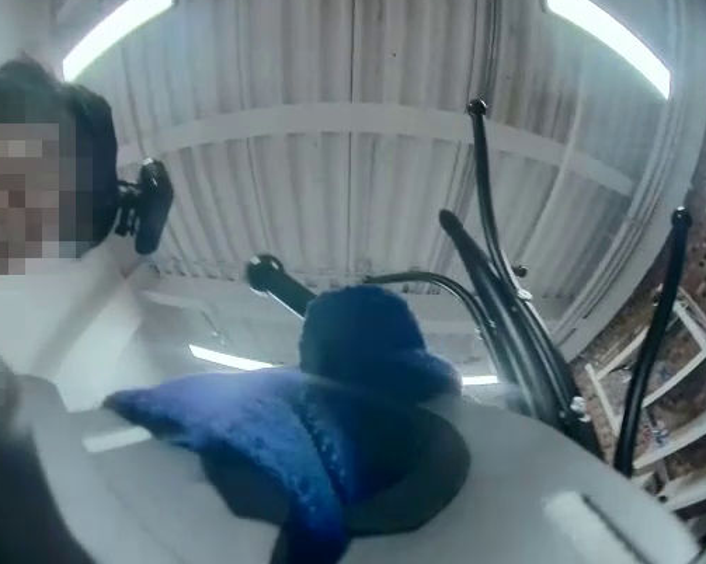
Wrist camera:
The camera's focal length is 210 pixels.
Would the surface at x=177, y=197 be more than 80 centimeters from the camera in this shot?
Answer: Yes.
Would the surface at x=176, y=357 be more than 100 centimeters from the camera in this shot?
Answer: Yes.
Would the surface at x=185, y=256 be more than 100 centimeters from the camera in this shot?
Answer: Yes.
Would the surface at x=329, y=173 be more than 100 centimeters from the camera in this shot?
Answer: Yes.
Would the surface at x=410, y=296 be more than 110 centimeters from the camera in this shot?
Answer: Yes.
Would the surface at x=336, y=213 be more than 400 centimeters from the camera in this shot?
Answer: No.
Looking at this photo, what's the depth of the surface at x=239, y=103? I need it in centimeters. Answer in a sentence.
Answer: The surface at x=239, y=103 sits about 107 centimeters away.
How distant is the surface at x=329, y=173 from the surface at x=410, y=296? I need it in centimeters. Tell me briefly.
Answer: roughly 141 centimeters
